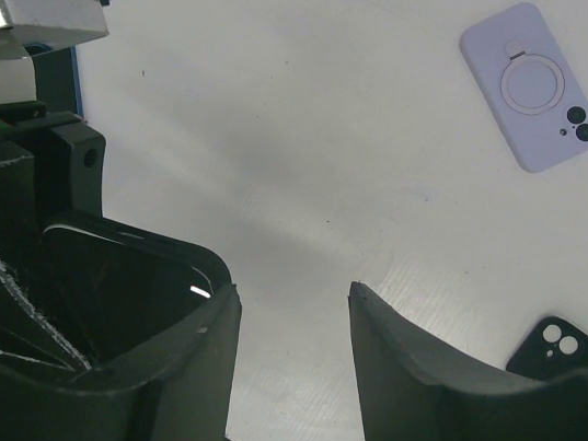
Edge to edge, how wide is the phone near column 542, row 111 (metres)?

About 0.079 metres

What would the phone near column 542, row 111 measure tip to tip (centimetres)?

About 15.0 centimetres

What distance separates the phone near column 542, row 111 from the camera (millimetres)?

About 391 millimetres

